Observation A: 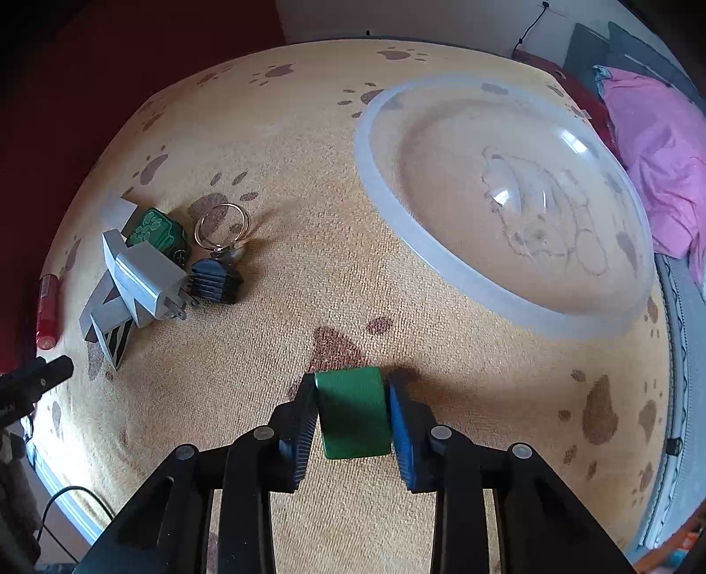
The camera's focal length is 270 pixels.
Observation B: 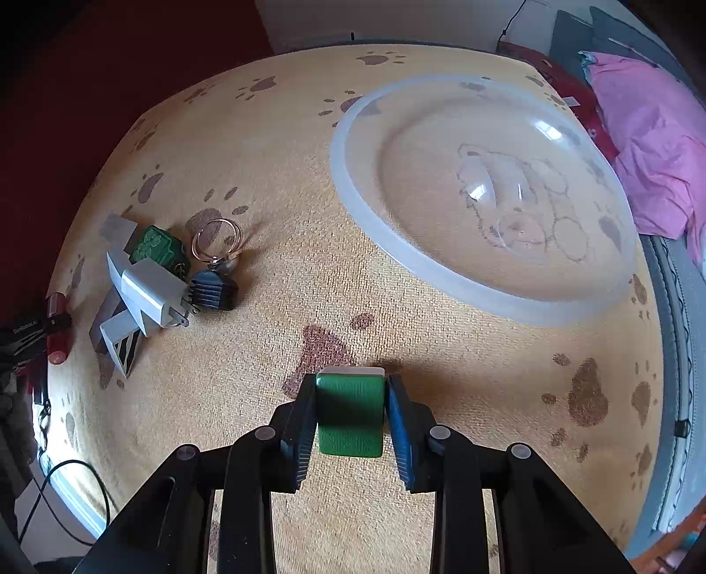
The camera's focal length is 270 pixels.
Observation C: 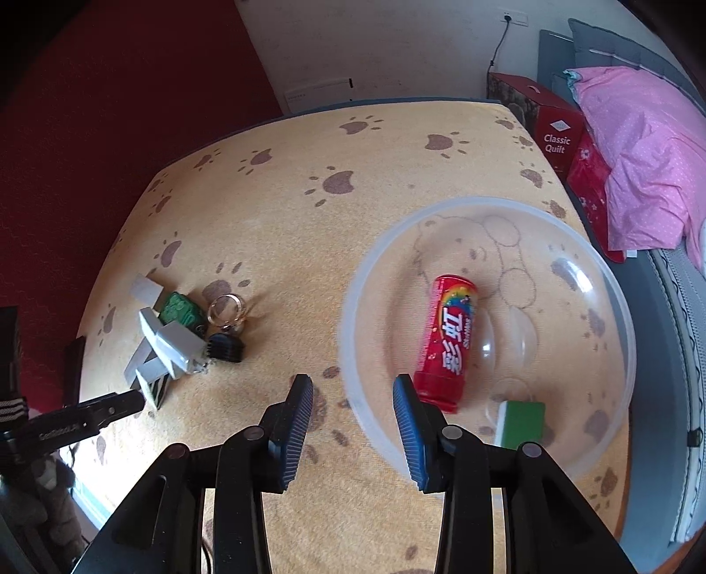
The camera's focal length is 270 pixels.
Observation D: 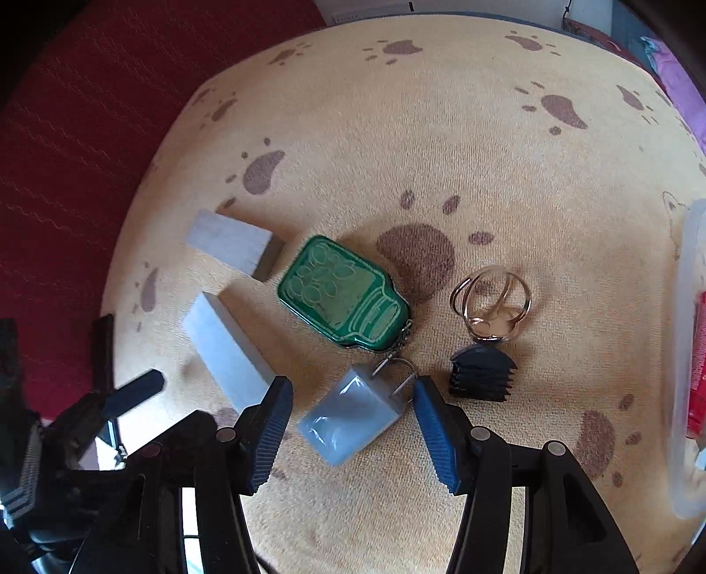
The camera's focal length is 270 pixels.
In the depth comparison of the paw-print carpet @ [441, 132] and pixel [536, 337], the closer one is pixel [536, 337].
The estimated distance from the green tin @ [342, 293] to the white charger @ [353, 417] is 2.2 in.
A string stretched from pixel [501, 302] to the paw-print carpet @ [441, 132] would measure 4.6 in.
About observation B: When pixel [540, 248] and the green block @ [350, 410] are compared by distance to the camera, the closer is the green block @ [350, 410].
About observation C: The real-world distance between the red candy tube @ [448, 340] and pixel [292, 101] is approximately 67.9 in.
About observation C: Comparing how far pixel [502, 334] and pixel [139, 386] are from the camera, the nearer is pixel [502, 334].
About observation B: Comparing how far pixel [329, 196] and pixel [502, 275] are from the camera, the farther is pixel [329, 196].
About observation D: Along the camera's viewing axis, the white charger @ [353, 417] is 4.5 in out.
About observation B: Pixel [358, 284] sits 6.1 in from the camera.
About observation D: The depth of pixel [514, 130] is 5.1 in.
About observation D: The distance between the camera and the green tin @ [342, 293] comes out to 4.9 in.
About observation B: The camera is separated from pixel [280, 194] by 7.2 in.
